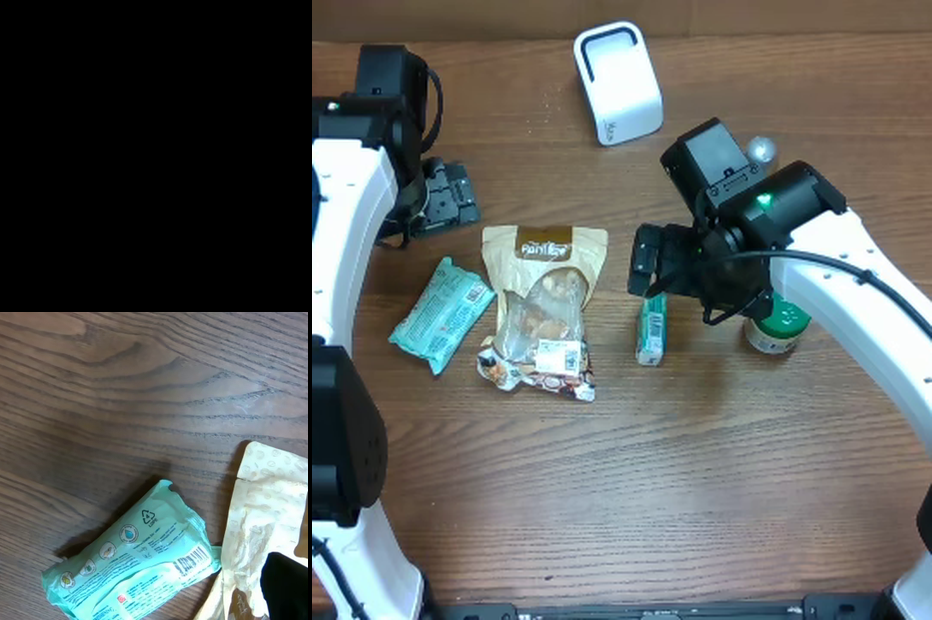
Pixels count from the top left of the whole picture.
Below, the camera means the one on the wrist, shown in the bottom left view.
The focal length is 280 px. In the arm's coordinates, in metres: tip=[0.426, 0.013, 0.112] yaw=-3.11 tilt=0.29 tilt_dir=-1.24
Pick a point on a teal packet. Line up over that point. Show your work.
Teal packet: pixel (133, 560)
Where the gripper would land: (138, 483)
Gap right in the picture ~ -0.002 m
Gap up in the picture ~ -0.049 m
Picture right, in the arm's axes = (cos(yaw), sin(yaw)) = (cos(-3.11), sin(-3.11)) = (-1.000, -0.032)
Picture up, in the arm's axes = (-sin(yaw), cos(yaw)) = (0.032, -1.000)
Move = gap right * picture right + gap up * picture up = -0.002 * (-1.000, -0.032) + (-0.049) * (0.032, -1.000) = (0.000, 0.049) m
Goal = tip + move = (0.426, 0.013) + (0.000, 0.049) = (0.426, 0.062) m
Distance to move = sqrt(0.000**2 + 0.049**2) = 0.049 m
Lined up to begin with (within 0.02 m)? 0.049 >= 0.02, so no
